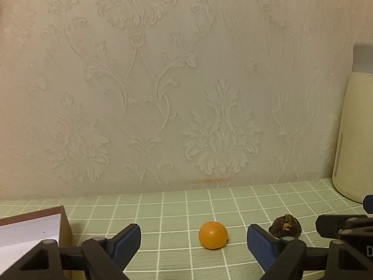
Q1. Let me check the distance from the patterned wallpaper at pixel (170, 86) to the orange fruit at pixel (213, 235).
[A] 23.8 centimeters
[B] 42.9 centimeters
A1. [A] 23.8 centimeters

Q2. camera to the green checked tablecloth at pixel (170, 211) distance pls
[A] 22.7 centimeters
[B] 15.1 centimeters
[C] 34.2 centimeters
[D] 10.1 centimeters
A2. [C] 34.2 centimeters

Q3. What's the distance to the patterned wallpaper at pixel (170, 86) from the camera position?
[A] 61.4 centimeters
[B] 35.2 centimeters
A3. [B] 35.2 centimeters

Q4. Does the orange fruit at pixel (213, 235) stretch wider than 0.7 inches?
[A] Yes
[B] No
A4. [A] Yes

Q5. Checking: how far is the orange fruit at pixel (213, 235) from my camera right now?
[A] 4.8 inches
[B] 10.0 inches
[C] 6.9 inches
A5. [B] 10.0 inches

